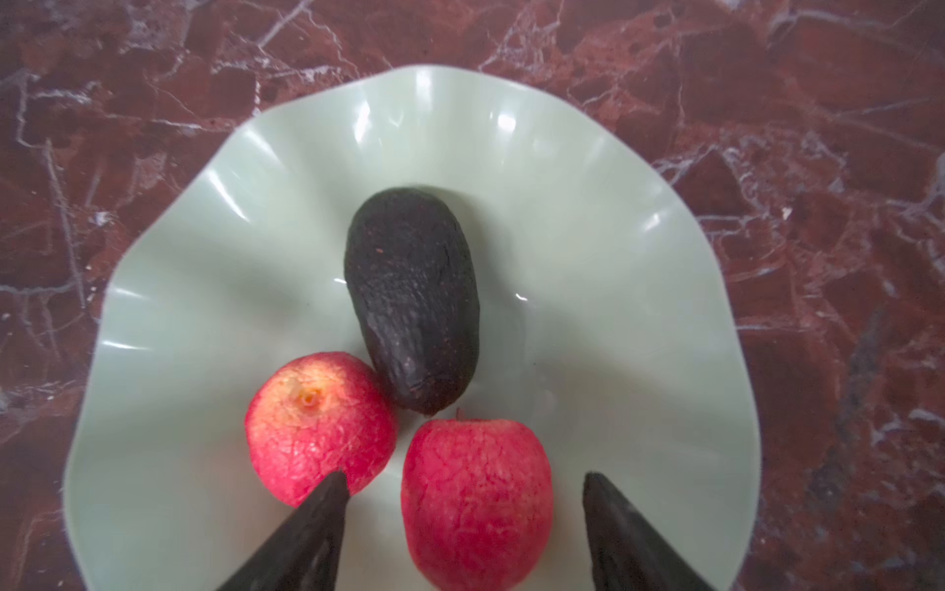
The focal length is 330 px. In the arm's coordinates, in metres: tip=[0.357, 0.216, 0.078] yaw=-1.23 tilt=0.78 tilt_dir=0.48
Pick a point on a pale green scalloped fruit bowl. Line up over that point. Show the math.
Pale green scalloped fruit bowl: pixel (204, 214)
Going straight down, the gripper lands at: (459, 481)
Offset right in the picture ≈ -0.112 m
Offset up in the picture ≈ 0.095 m
Picture right, in the arm's axes = (cos(yaw), sin(yaw)) = (cos(-1.23), sin(-1.23)) = (0.334, -0.942)
Picture up, in the arm's axes = (-sin(yaw), cos(yaw)) = (0.942, 0.334)
Move = offset right · picture right + offset up · picture up = -0.112 · (0.334, -0.942) + 0.095 · (0.942, 0.334) = (0.052, 0.137) m
New position = tip + move = (0.357, 0.216) + (0.052, 0.137) = (0.409, 0.353) m
Distance to move = √(0.052² + 0.137²) = 0.147 m
Already lined up (within 0.02 m)? 0.147 ≥ 0.02, so no
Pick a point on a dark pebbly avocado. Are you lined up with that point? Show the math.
Dark pebbly avocado: pixel (411, 297)
Going straight down, the gripper lands at: (459, 481)
Offset right in the picture ≈ -0.019 m
Offset up in the picture ≈ 0.057 m
Picture right, in the arm's axes = (cos(yaw), sin(yaw)) = (cos(-1.23), sin(-1.23)) = (0.334, -0.942)
Picture up, in the arm's axes = (-sin(yaw), cos(yaw)) = (0.942, 0.334)
Move = offset right · picture right + offset up · picture up = -0.019 · (0.334, -0.942) + 0.057 · (0.942, 0.334) = (0.047, 0.037) m
New position = tip + move = (0.357, 0.216) + (0.047, 0.037) = (0.404, 0.253) m
Distance to move = √(0.047² + 0.037²) = 0.060 m
Lined up (within 0.02 m)? 0.060 ≥ 0.02, so no
